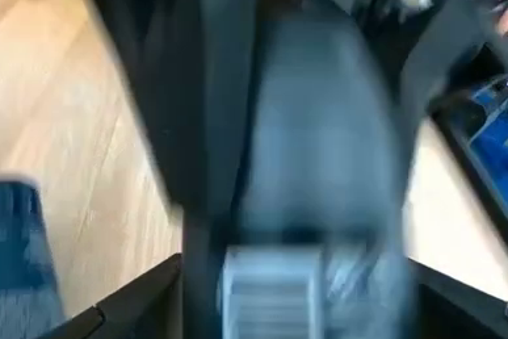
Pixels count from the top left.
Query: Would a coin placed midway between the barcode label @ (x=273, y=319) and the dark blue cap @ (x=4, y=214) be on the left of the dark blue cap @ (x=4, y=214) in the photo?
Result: No.
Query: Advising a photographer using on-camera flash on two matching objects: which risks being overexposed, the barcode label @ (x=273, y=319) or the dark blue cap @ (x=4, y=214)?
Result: The barcode label.
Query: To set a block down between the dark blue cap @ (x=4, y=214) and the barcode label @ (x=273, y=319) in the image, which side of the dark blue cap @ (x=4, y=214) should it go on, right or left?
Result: Right.
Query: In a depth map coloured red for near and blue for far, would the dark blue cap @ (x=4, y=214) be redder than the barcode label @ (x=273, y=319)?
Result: No.
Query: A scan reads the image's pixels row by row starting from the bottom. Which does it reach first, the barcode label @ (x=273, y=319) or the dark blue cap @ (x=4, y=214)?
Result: The barcode label.
